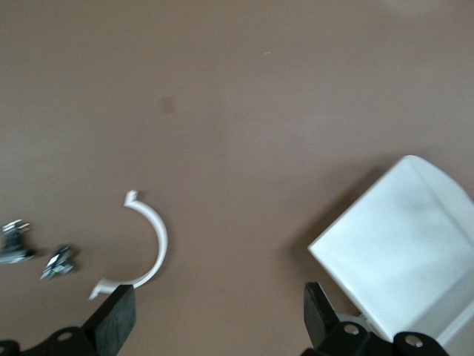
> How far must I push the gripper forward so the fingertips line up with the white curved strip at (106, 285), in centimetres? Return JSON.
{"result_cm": 33.0}
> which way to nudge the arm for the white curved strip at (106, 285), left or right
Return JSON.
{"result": "left"}
